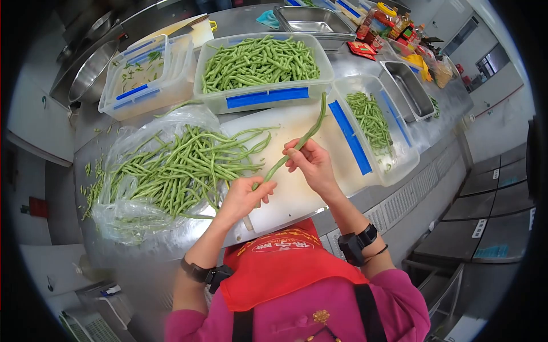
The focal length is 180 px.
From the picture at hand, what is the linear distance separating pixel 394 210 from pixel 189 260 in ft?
5.902

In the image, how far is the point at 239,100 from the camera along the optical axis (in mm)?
466

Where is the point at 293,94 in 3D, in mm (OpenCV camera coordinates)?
(58, -191, 472)

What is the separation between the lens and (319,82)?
1.466 ft

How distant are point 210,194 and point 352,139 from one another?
44.7cm

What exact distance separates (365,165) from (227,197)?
1.242ft

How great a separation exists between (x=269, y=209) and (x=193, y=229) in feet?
0.811

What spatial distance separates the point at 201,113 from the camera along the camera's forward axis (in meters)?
0.494

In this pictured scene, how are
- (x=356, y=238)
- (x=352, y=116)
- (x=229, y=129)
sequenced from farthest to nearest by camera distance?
(x=229, y=129)
(x=352, y=116)
(x=356, y=238)

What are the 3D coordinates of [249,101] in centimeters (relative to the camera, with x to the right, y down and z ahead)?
(-6.6, -16.7, 47.2)

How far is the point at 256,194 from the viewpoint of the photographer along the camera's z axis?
1.033ft

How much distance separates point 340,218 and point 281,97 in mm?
351

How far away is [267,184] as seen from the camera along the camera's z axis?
0.322m

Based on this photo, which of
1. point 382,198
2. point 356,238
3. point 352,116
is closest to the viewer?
point 356,238

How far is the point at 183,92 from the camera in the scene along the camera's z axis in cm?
52.4

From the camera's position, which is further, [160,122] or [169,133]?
[169,133]

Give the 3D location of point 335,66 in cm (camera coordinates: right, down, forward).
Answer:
(27.7, -42.1, 66.5)

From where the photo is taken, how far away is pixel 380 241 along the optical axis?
0.296 metres

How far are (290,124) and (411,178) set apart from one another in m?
1.730

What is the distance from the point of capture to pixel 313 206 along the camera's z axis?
1.636 ft

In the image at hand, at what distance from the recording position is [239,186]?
1.014 ft

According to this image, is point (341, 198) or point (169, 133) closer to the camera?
point (341, 198)

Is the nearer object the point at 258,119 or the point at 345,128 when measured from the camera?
the point at 345,128
